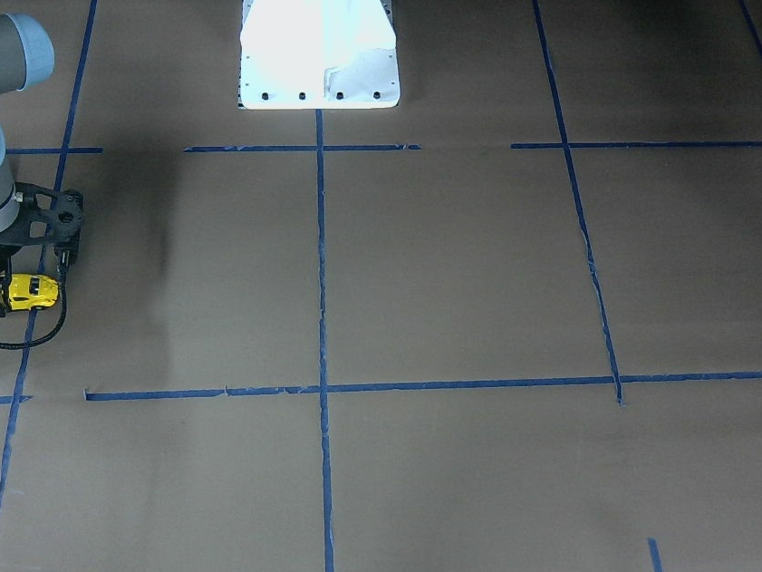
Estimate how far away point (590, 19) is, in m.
1.135
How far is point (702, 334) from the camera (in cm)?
88.9
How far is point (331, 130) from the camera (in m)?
1.008
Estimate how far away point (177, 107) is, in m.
1.014
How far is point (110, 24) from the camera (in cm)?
107.7
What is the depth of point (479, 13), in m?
1.131
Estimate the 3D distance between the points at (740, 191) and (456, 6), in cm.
58.2
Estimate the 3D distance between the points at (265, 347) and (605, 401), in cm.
46.6
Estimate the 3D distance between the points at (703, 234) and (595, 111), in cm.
27.1
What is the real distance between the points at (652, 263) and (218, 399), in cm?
65.7
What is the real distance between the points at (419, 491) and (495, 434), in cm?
12.5
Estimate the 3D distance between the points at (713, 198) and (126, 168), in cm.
92.0
